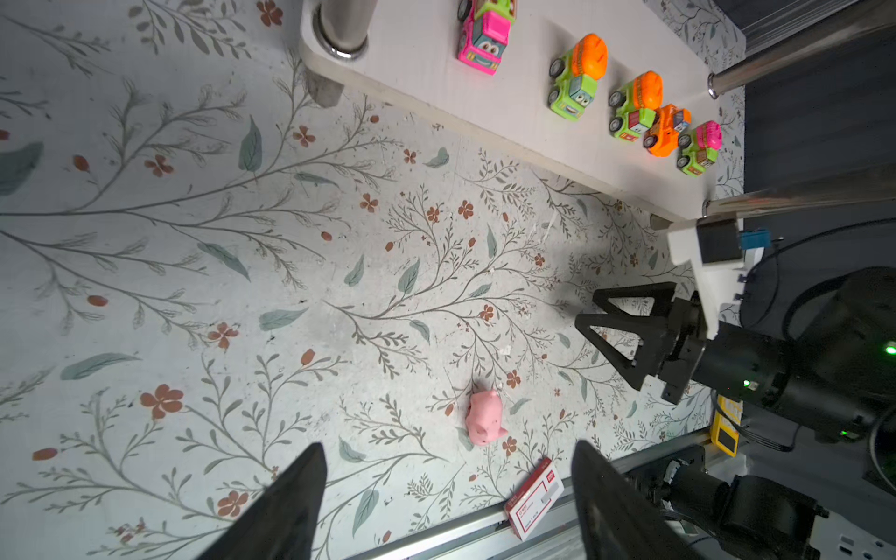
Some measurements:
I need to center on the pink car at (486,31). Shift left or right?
right

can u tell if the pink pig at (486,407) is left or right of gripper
right

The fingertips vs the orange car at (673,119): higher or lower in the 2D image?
lower

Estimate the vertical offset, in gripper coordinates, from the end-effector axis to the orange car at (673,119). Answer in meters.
up by 0.081 m

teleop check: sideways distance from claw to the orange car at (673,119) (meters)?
right by 0.231 m

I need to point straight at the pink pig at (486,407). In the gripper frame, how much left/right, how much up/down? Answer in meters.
right by 0.037 m; down by 0.133 m

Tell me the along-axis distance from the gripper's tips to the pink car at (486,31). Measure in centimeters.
roughly 18.2 cm

